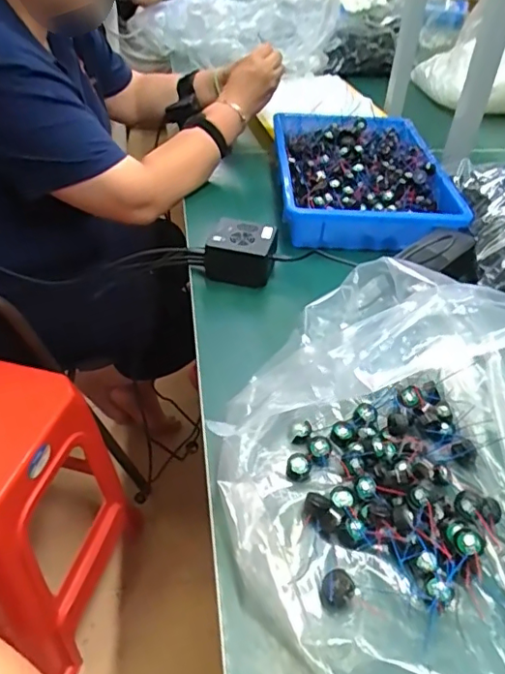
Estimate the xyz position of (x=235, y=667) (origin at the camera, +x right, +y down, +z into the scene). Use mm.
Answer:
(-11, 211, 344)

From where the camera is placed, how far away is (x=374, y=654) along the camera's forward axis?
0.34m

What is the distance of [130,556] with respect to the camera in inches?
49.27

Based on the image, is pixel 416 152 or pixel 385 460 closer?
pixel 385 460

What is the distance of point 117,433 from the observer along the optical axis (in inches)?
60.76

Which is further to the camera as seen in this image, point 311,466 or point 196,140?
point 196,140

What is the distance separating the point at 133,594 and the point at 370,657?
0.93 m

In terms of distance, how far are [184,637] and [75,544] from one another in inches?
11.38

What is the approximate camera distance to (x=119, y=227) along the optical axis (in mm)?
925

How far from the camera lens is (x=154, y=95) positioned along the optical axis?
1.23m

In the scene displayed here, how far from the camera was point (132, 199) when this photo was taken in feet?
2.91

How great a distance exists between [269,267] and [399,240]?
19.7 centimetres

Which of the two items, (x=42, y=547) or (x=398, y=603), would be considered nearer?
(x=398, y=603)

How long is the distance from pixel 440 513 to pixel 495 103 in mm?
1079

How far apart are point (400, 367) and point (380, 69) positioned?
4.531 feet

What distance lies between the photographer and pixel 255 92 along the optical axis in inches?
34.59

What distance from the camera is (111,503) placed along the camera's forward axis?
1.09 meters

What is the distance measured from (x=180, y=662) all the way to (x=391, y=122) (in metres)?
1.06

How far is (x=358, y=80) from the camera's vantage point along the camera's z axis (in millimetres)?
1491

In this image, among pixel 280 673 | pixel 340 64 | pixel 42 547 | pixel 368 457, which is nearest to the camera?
pixel 280 673

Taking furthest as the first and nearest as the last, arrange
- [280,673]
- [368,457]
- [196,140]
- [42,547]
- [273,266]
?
[42,547] > [196,140] > [273,266] > [368,457] > [280,673]

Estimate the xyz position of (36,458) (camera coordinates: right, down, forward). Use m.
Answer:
(-0.328, 0.184, 0.816)

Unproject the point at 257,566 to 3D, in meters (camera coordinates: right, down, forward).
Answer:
(0.004, 0.167, 0.391)
